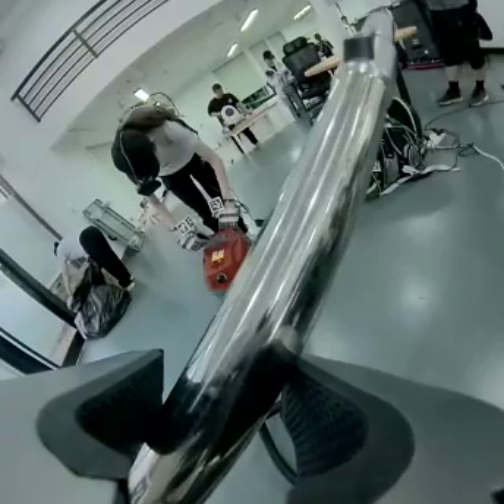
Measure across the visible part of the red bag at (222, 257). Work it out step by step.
True span ≈ 29.7 cm
Opposite edges: (206, 286), (238, 230)
Apparent span = sqrt((238 - 206)^2 + (286 - 230)^2) = 64 px
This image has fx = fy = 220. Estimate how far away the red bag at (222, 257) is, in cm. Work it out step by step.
Depth = focal length * true span / apparent span = 220 * 29.7 / 64 = 102.1 cm
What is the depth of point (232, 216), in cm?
109.2
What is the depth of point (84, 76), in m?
2.775
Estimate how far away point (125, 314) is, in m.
2.261
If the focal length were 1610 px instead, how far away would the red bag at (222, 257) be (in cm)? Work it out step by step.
Depth = focal length * true span / apparent span = 1610 * 29.7 / 64 = 747.1 cm
